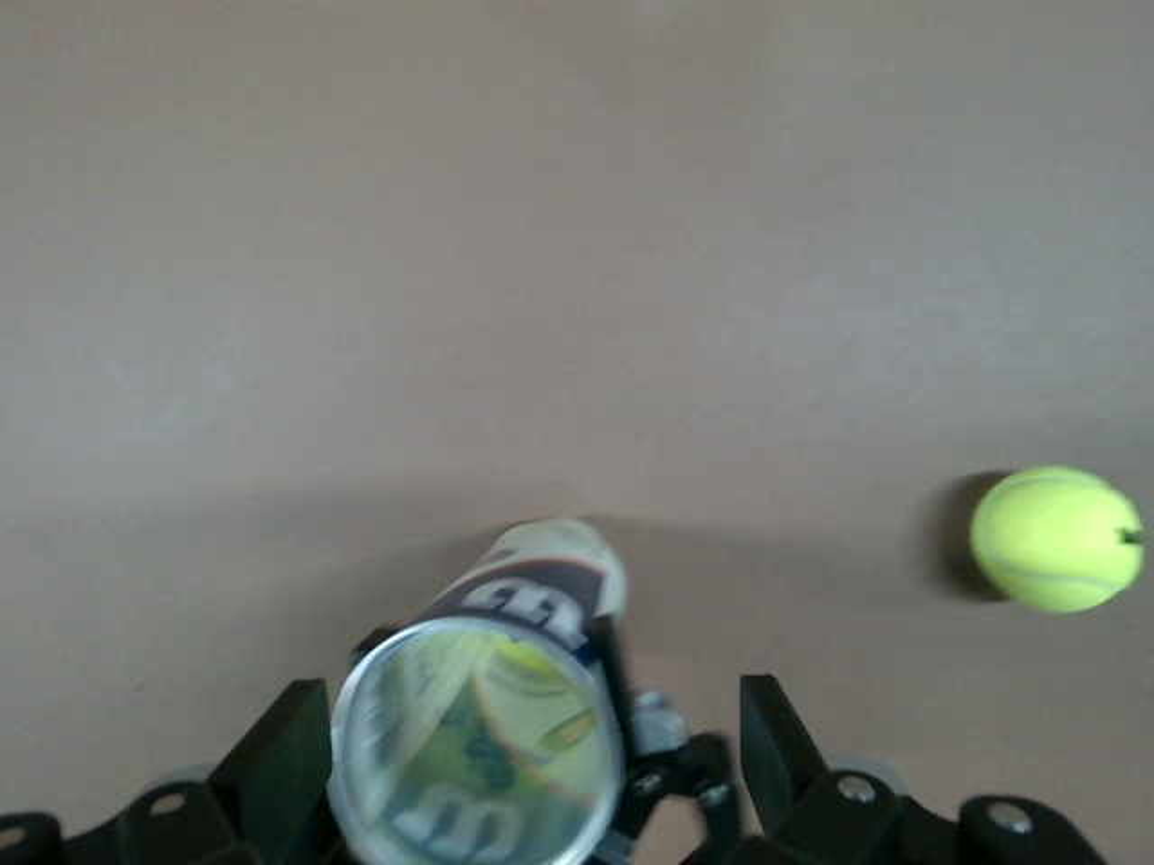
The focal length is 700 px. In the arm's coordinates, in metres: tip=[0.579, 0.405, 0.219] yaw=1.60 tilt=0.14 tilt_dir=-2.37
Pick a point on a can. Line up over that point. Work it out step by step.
Can: at (478, 752)
Spot straight below the gripper: (544, 666)
Gap right in the picture ≈ -0.024 m
Gap up in the picture ≈ -0.033 m
Picture right, in the arm's axes = (cos(yaw), sin(yaw)) = (cos(1.60), sin(1.60)) = (-0.029, 1.000)
Picture up, in the arm's axes = (-sin(yaw), cos(yaw)) = (-1.000, -0.029)
Move = gap right × picture right + gap up × picture up = -0.024 × (-0.029, 1.000) + (-0.033) × (-1.000, -0.029) = (0.034, -0.023) m
Goal = tip + move = (0.579, 0.405) + (0.034, -0.023) = (0.613, 0.382) m
Distance to move = √(0.034² + (-0.023)²) = 0.041 m
Lined up to begin with (within 0.02 m)? 0.041 ≥ 0.02, so no
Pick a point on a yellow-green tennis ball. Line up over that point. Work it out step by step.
Yellow-green tennis ball: at (1055, 536)
Spot straight below the gripper: (544, 666)
Gap right in the picture ≈ 0.210 m
Gap up in the picture ≈ 0.010 m
Picture right, in the arm's axes = (cos(yaw), sin(yaw)) = (cos(1.60), sin(1.60)) = (-0.029, 1.000)
Picture up, in the arm's axes = (-sin(yaw), cos(yaw)) = (-1.000, -0.029)
Move = gap right × picture right + gap up × picture up = 0.210 × (-0.029, 1.000) + 0.010 × (-1.000, -0.029) = (-0.016, 0.210) m
Goal = tip + move = (0.579, 0.405) + (-0.016, 0.210) = (0.563, 0.615) m
Distance to move = √((-0.016)² + 0.210²) = 0.211 m
Lined up to begin with (within 0.02 m)? 0.211 ≥ 0.02, so no
